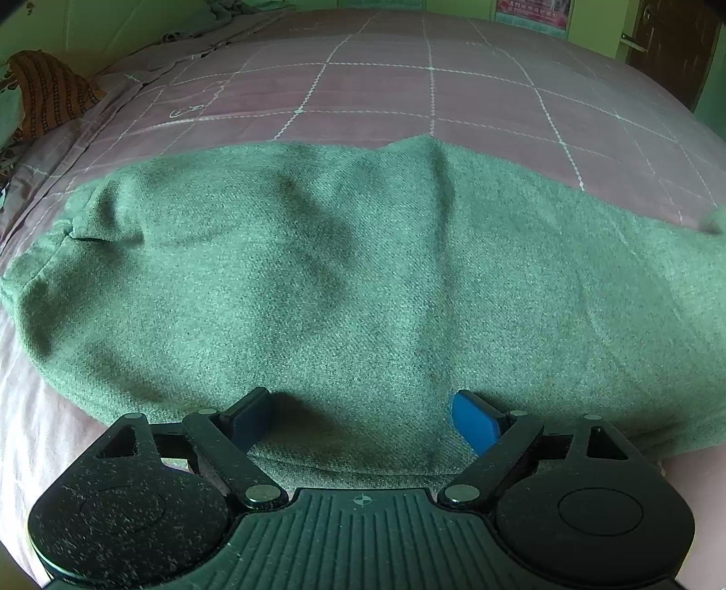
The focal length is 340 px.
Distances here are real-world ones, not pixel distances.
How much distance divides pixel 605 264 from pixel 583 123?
0.906 ft

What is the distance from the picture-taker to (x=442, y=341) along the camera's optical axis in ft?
0.532

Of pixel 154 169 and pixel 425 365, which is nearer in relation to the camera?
pixel 425 365

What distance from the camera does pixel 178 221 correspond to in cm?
19.2

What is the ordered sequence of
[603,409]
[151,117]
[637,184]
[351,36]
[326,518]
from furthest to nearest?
[351,36] > [151,117] > [637,184] > [603,409] > [326,518]

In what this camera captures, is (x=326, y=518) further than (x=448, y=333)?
No

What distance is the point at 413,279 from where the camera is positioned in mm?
182

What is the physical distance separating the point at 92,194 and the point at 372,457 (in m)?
0.281

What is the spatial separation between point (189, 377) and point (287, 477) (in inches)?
2.75

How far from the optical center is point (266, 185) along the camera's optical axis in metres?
0.208

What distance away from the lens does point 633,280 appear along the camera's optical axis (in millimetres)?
181

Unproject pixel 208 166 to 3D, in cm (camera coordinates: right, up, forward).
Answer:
(-11.6, 10.8, 21.9)

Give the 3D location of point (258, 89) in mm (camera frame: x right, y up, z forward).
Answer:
(-137, 295, 366)

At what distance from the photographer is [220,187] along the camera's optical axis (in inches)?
7.99

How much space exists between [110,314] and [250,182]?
0.128 metres

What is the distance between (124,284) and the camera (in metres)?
0.183

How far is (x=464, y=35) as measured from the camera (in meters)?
0.562

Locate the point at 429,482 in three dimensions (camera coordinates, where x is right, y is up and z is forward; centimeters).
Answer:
(2.9, -7.2, 12.7)

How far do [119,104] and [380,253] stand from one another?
0.635m

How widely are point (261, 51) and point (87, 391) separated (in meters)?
0.644

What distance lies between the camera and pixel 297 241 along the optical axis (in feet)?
0.615

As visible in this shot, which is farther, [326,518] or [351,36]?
[351,36]

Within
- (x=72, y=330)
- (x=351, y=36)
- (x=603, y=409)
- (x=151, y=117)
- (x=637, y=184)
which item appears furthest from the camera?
(x=351, y=36)
